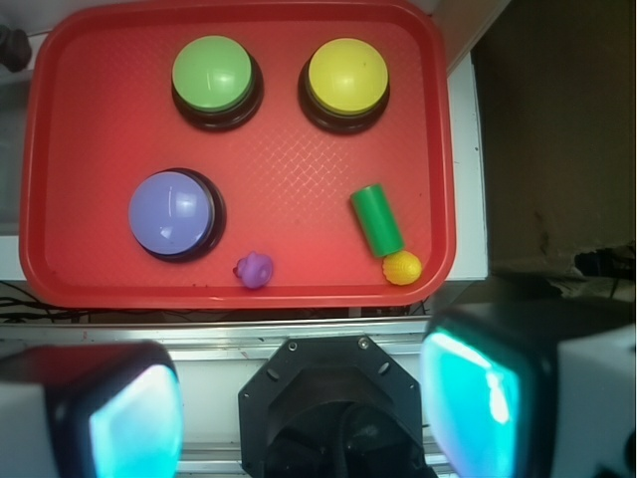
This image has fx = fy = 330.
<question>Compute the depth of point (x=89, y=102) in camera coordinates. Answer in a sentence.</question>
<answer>The distance between the lens and point (x=89, y=102) is 33.7 centimetres.</answer>
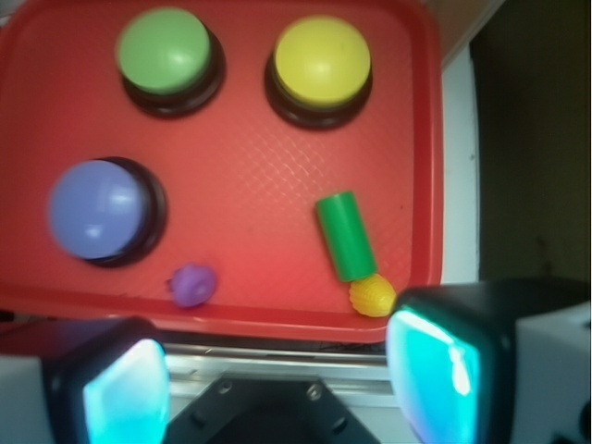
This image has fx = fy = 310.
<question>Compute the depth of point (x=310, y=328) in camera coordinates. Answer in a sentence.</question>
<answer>The distance between the lens and point (x=310, y=328) is 22.4 centimetres.</answer>
